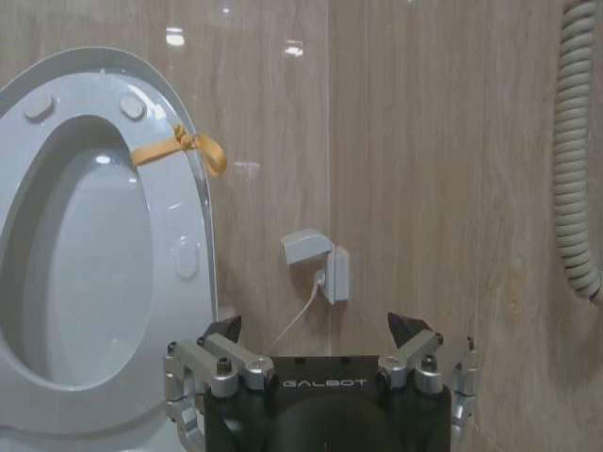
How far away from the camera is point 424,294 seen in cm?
52.2

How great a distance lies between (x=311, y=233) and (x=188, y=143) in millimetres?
367

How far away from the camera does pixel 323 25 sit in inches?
33.61

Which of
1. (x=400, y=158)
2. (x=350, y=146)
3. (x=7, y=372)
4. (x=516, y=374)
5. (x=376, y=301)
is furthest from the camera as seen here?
(x=350, y=146)

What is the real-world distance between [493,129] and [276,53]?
614 mm

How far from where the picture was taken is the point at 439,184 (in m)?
0.47

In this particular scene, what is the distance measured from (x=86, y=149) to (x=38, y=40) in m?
0.41

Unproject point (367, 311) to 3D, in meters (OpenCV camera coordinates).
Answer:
(0.152, 0.146, 0.736)

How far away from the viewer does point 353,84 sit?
0.79 m

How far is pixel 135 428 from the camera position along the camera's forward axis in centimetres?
41.7

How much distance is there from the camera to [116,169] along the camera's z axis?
0.51 meters

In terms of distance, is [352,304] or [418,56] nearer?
[418,56]

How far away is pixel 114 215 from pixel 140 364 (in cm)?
20.4

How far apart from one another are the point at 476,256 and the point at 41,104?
0.66 meters

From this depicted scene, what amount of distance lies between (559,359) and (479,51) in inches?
11.11

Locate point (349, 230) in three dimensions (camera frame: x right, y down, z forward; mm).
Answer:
(117, -2, 814)

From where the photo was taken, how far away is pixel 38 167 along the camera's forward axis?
44.9cm

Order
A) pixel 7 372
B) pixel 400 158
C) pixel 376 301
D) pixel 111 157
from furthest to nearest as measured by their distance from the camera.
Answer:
1. pixel 376 301
2. pixel 400 158
3. pixel 111 157
4. pixel 7 372

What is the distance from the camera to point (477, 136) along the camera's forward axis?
1.284 ft

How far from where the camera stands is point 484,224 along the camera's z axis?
1.262ft

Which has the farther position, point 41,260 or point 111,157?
point 111,157

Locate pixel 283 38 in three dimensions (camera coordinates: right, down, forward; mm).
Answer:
(-60, -396, 829)

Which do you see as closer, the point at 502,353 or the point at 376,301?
the point at 502,353
